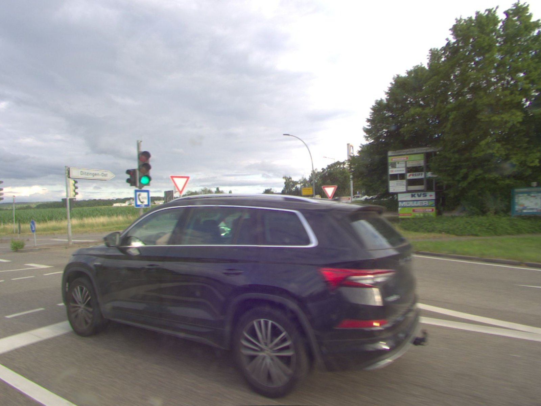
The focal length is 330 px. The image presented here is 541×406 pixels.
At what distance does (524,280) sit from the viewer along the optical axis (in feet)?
22.8

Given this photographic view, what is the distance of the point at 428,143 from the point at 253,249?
25389 millimetres

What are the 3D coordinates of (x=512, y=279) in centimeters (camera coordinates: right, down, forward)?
(527, 160, 712)

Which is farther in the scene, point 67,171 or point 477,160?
point 477,160

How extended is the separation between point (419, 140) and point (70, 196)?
79.1 feet

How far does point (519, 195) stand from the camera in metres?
18.5

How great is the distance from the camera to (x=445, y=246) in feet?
38.8

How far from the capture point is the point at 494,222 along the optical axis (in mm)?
17224

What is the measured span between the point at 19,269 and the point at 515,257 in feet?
47.3

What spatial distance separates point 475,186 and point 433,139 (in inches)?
258

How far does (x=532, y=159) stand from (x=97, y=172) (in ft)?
74.1

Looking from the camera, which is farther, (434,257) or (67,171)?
(67,171)

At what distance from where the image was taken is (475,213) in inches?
763

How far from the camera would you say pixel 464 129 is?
19993 mm

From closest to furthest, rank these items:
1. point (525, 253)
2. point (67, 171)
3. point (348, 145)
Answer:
point (525, 253), point (67, 171), point (348, 145)

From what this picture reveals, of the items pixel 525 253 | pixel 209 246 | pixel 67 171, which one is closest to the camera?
pixel 209 246

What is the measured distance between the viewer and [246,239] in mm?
2855

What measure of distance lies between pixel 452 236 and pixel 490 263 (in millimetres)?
7941

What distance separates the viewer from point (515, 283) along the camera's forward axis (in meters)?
6.73

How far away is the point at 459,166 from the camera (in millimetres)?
19722

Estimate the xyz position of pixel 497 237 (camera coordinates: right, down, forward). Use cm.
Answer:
(1128, 163, 1625)

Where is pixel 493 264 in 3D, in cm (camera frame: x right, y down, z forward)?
(620, 163, 909)

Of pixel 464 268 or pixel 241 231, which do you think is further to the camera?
pixel 464 268
